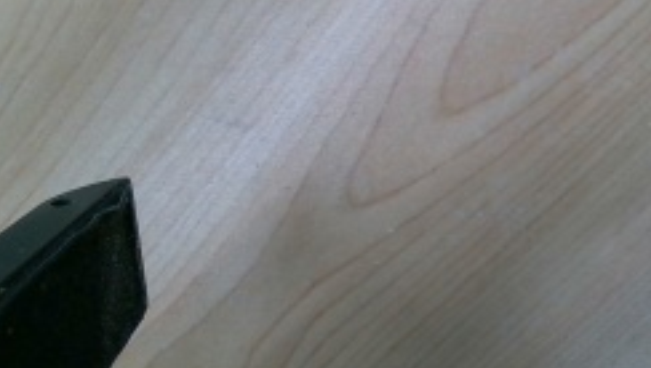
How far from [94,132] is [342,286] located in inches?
2.92

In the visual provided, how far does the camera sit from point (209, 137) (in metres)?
0.14

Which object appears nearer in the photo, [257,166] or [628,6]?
[628,6]

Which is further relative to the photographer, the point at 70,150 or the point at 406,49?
the point at 70,150

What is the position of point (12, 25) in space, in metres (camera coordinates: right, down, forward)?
(-0.080, -0.041, 0.155)

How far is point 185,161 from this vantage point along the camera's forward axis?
146 mm

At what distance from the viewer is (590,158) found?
0.12 metres

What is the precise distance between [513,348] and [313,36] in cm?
8.6

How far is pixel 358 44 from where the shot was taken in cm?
13.5

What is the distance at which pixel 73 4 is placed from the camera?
0.15 m

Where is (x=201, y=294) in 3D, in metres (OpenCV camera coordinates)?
(-0.031, 0.028, 0.147)

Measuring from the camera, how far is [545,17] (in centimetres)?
12.4

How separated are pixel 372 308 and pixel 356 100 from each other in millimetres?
49

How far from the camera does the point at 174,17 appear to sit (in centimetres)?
14.5

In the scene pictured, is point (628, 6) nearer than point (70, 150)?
Yes

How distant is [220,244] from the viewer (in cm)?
14.6

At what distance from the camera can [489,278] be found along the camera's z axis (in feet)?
0.43

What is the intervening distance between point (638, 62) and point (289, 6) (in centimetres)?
8.0

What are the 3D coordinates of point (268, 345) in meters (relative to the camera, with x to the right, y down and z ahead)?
(-0.014, 0.040, 0.144)

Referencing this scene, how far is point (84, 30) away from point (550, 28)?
113 millimetres

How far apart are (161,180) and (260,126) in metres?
0.03
